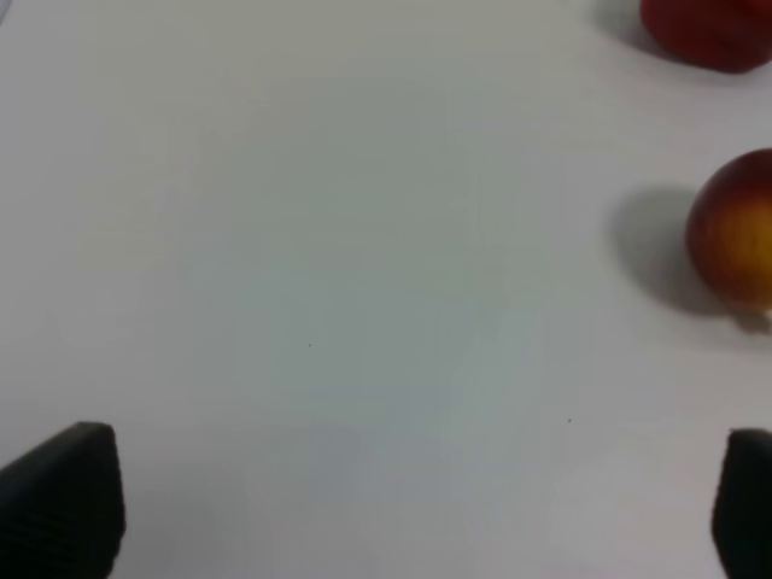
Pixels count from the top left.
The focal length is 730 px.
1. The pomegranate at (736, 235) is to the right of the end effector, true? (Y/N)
Y.
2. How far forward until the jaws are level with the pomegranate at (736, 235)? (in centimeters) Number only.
23.4
